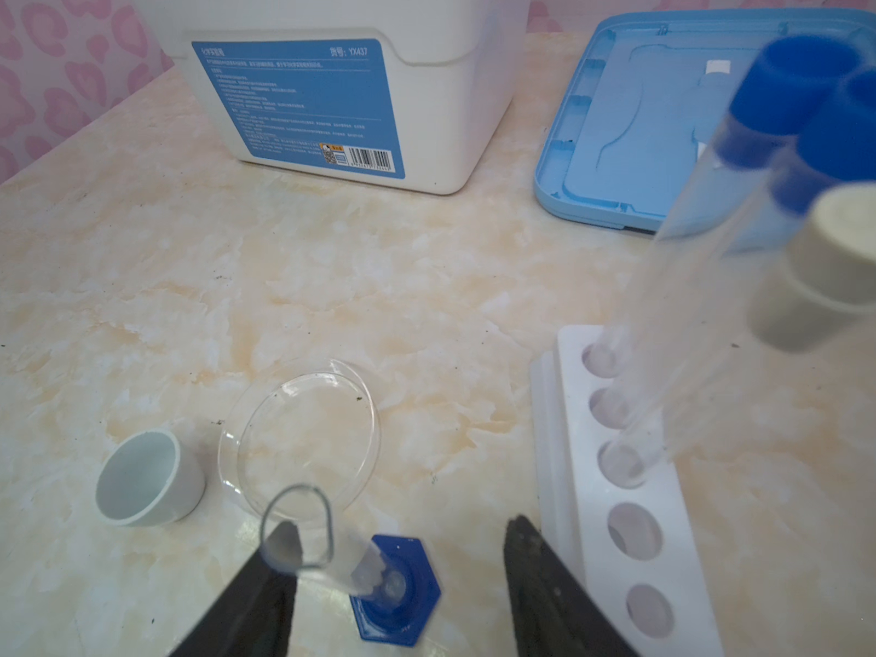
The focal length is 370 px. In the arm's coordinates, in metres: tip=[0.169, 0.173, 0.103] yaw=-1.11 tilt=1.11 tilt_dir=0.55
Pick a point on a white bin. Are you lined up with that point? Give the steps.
White bin: pixel (355, 90)
Spot straight below the gripper: (430, 575)
Error right in the picture ≈ -0.029 m
Error up in the picture ≈ 0.278 m
Picture right, in the arm's axes = (cos(yaw), sin(yaw)) = (cos(-1.11), sin(-1.11)) = (0.445, -0.896)
Picture up, in the arm's axes = (-sin(yaw), cos(yaw)) = (0.896, 0.445)
Move = error right · picture right + error up · picture up = -0.029 · (0.445, -0.896) + 0.278 · (0.896, 0.445) = (0.236, 0.150) m
Goal = tip + move = (0.169, 0.173) + (0.236, 0.150) = (0.405, 0.323) m
Distance to move = √(0.236² + 0.150²) = 0.280 m
Lined up (within 0.02 m)? 0.280 ≥ 0.02, so no
